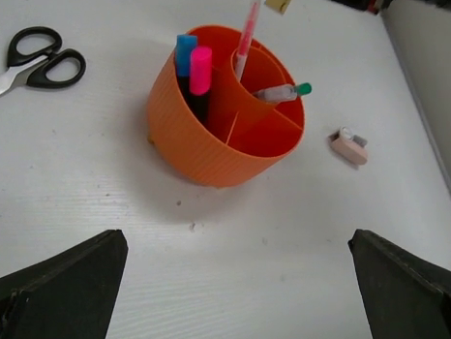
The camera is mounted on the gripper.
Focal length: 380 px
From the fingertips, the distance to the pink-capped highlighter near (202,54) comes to 208 millimeters.
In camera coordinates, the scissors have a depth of 341 millimeters.
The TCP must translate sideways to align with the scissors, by 198 millimeters to the left.
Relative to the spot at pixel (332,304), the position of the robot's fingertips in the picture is higher.
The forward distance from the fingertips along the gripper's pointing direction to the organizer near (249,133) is 221 millimeters.
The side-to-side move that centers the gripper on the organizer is 2 millimeters to the right.
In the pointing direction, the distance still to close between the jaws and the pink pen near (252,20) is 232 millimeters.
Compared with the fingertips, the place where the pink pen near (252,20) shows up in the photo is higher.
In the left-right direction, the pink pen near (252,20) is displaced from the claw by 6 millimeters to the right.
